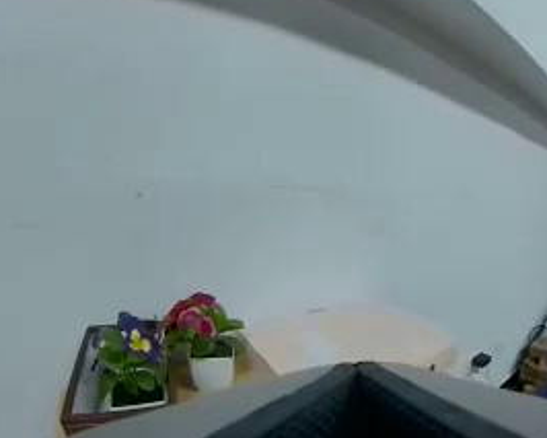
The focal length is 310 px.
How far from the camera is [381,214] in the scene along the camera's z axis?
0.66 metres

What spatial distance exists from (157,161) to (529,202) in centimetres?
134.4

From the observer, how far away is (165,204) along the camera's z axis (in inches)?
18.80

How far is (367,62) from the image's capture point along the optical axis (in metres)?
0.57

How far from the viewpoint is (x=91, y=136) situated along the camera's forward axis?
1.374ft

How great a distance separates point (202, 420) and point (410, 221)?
2.351 ft

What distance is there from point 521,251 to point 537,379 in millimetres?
814

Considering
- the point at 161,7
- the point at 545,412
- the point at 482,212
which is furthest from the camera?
the point at 482,212

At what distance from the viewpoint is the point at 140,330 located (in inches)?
13.68

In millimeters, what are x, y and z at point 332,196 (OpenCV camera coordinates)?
(112, -44, 597)

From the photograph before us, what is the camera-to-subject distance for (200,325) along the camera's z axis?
430 millimetres

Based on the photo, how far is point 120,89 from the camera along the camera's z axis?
421mm

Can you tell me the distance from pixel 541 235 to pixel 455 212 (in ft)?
2.76

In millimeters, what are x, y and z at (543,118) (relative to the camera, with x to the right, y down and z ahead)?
(1135, -449, 974)

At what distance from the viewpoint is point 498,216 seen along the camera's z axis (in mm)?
903

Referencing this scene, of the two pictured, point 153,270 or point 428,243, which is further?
point 428,243

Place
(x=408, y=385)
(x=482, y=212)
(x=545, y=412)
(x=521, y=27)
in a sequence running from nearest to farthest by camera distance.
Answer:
(x=545, y=412) → (x=408, y=385) → (x=521, y=27) → (x=482, y=212)

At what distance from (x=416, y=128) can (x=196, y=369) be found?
2.171 ft

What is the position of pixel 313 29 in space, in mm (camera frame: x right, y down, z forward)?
(60, -346, 514)

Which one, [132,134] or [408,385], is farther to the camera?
[132,134]

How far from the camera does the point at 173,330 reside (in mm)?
447

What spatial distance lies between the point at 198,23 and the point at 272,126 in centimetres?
20.1
